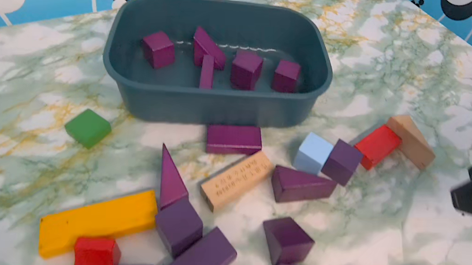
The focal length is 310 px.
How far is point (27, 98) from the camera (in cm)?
34.5
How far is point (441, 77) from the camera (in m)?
0.500
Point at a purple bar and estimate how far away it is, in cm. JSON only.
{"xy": [228, 138], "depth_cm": 34.0}
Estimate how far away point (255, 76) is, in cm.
38.0
